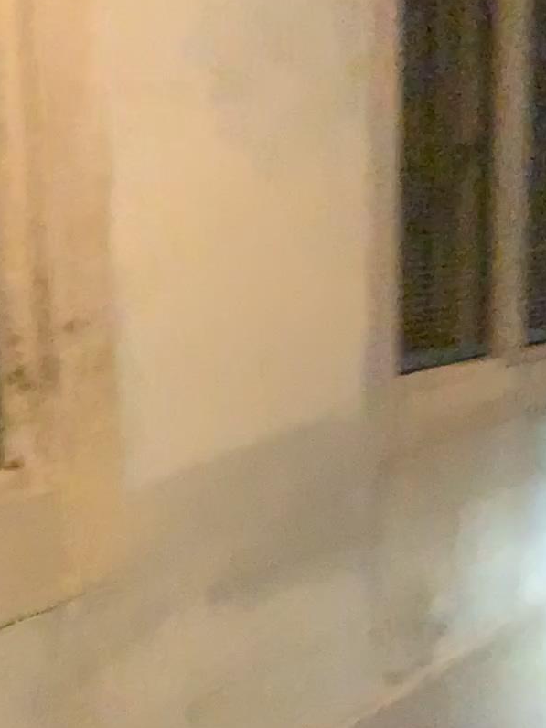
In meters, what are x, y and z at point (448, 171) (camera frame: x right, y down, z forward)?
(0.41, -0.45, 3.62)

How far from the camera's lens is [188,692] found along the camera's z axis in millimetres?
2330

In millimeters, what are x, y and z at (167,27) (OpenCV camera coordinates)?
(-159, -495, 2248)

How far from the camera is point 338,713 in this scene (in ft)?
9.45

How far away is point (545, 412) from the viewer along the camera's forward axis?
4.21 m

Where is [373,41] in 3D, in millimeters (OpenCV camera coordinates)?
(190, -620, 2984)

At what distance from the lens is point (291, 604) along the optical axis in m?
2.68

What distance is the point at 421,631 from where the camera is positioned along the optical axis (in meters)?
3.30

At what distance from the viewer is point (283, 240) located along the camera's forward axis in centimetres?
263

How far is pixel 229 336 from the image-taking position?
8.02ft

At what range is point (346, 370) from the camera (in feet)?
9.53

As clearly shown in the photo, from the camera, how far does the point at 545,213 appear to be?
4.37 meters
